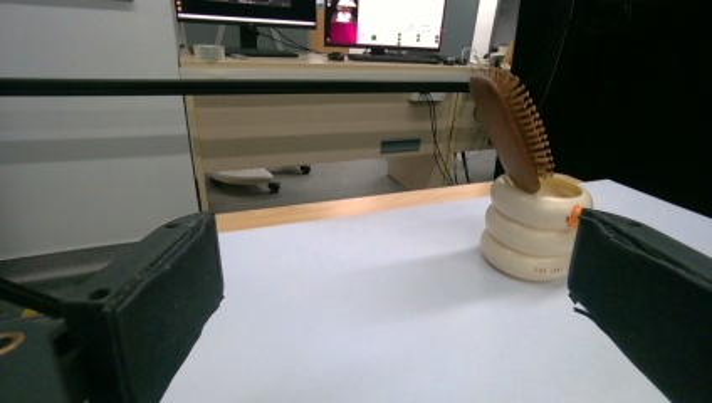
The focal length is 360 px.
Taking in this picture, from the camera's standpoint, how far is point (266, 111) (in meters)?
1.437

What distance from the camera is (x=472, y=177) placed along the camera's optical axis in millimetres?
2188

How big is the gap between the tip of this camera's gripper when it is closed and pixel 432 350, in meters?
0.228

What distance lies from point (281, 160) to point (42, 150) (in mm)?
804

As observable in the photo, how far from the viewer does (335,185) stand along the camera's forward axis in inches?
86.84

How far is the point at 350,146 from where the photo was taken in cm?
164.7

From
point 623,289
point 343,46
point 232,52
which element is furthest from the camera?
point 343,46

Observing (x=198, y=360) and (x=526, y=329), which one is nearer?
(x=198, y=360)

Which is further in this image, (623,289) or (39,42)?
(39,42)

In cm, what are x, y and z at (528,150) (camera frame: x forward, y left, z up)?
(33.8, -16.1, 4.7)

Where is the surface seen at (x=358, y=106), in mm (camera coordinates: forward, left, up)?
(1566, -14, 405)

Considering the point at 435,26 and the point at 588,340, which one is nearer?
the point at 588,340

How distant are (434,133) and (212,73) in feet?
3.337

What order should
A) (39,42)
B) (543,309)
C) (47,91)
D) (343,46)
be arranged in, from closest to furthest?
(543,309)
(47,91)
(39,42)
(343,46)

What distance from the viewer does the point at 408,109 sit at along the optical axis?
1.658 m

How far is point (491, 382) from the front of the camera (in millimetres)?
275

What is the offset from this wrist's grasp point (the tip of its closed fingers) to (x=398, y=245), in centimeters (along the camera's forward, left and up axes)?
(34.0, -4.3, -5.0)

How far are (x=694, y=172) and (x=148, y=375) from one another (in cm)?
164.7

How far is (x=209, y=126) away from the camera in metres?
1.385

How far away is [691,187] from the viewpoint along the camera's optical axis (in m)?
1.227

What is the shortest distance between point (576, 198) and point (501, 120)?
0.121 metres

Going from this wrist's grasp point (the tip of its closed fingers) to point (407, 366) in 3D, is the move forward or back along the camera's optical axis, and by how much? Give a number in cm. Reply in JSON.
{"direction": "forward", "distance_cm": 17.1}

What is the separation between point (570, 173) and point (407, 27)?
104.3 cm

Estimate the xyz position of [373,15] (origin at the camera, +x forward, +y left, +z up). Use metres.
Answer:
(1.740, -0.088, 0.888)

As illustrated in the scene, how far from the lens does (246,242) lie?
1.436 feet

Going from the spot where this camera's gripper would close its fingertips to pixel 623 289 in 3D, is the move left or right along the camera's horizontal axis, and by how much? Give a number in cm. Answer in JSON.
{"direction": "right", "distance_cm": 4.5}

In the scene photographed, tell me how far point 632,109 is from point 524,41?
482 mm
